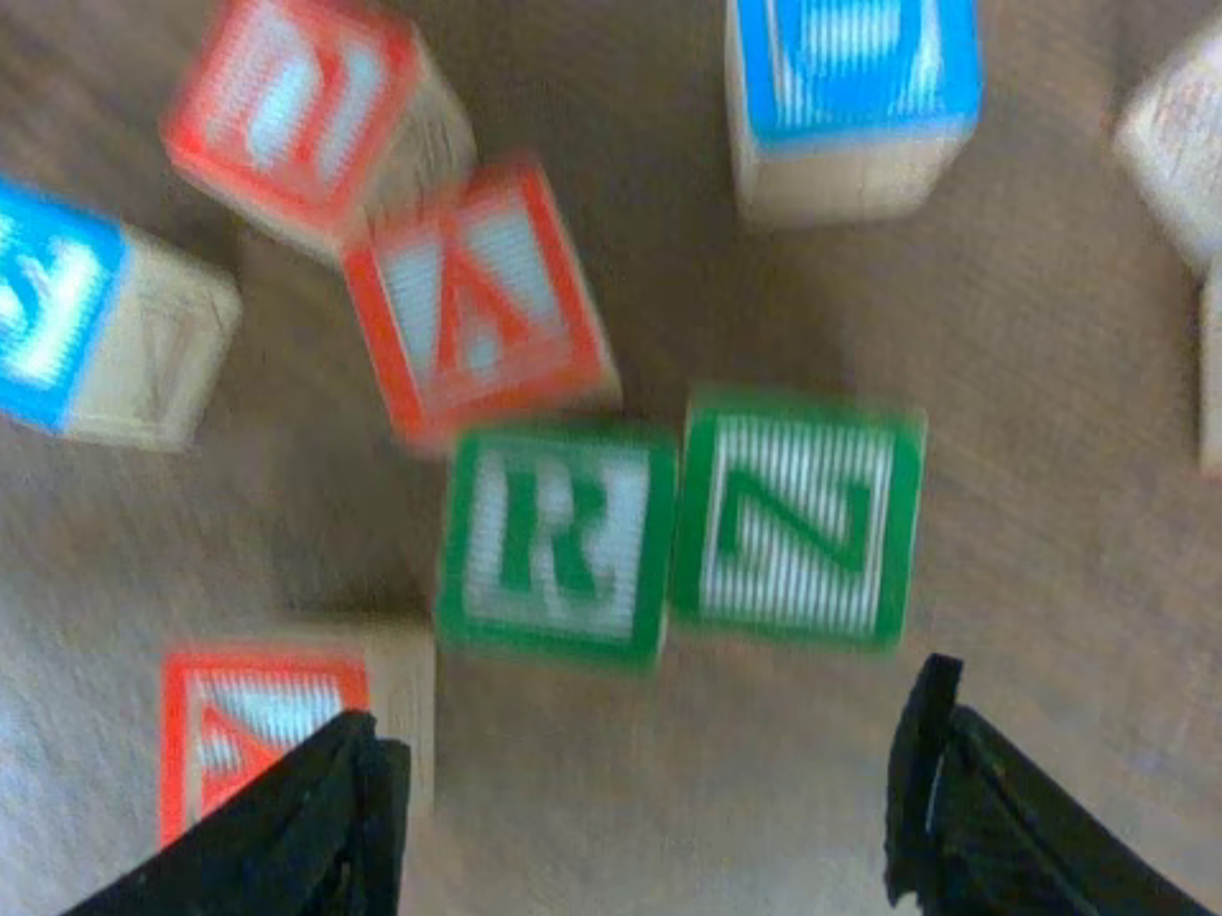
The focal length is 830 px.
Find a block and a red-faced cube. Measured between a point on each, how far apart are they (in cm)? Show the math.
Block: at (67, 322), depth ≈ 11.9 cm
Red-faced cube: at (317, 126), depth ≈ 11.6 cm
Difference across the image ≈ 4.6 cm
Depth difference = 11.9 - 11.6 = 0.3 cm
Distance = √(difference across the image² + depth difference²) = √(4.6² + 0.3²) = 4.6 cm
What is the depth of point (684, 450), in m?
0.108
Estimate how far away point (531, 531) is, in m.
0.109
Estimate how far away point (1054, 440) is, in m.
0.131
